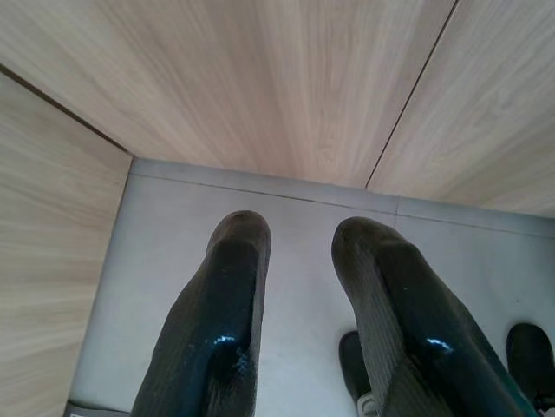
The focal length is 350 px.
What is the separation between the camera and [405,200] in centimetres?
70.0

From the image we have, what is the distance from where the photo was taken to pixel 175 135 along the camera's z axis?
0.559 m

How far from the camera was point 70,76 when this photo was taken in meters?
0.408

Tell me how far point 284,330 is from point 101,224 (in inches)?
16.28

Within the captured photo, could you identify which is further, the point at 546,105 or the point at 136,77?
the point at 136,77

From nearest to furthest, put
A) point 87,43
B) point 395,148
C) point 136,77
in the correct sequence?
1. point 87,43
2. point 136,77
3. point 395,148

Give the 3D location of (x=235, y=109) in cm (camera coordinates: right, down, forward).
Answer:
(-5.1, -11.2, 42.1)

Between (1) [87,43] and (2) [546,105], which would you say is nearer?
(2) [546,105]

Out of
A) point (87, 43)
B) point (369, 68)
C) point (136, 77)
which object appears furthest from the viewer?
point (136, 77)

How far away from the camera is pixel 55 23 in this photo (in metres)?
0.310

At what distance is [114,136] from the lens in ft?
2.093

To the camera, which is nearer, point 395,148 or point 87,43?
point 87,43

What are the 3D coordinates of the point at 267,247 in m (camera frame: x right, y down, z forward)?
(-0.003, 0.011, 0.087)

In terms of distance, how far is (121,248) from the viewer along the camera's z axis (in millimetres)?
746

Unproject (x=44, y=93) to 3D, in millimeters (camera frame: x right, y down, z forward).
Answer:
(-318, -148, 478)

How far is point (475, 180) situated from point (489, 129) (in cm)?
17.2

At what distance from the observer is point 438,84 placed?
29.3 centimetres

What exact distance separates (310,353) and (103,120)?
536 millimetres

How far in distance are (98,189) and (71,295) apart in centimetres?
20.0

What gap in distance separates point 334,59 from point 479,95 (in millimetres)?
128

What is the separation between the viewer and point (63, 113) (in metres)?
0.547

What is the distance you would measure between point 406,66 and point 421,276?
25.8 centimetres

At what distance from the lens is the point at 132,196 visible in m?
0.768
